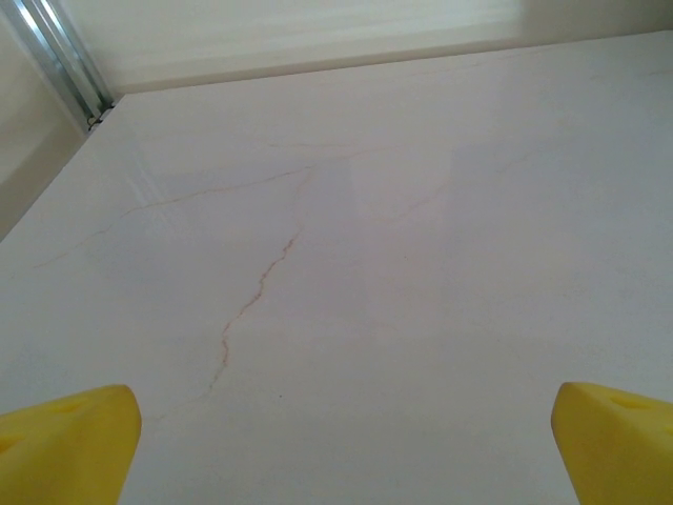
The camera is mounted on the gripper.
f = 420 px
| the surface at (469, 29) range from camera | 39.0 cm |
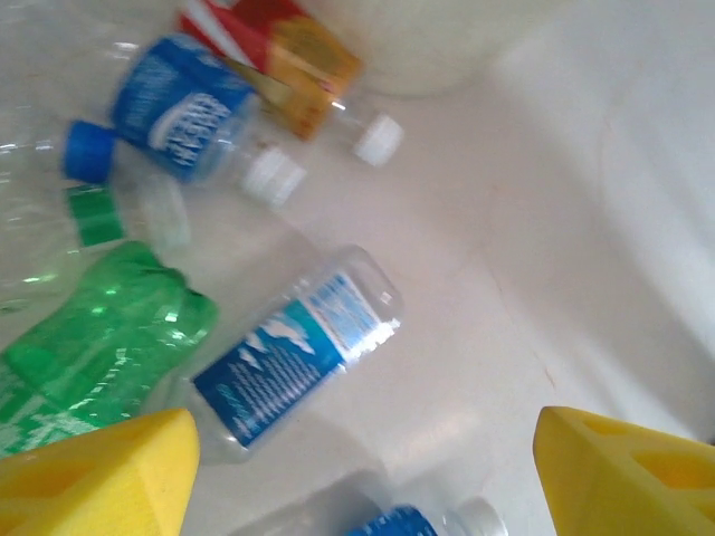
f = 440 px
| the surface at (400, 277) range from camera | 29.2 cm |
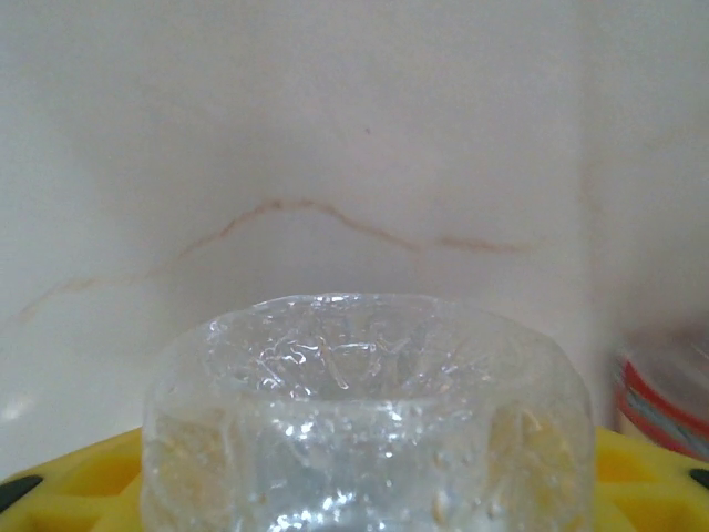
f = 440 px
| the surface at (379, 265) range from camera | 11.4 cm |
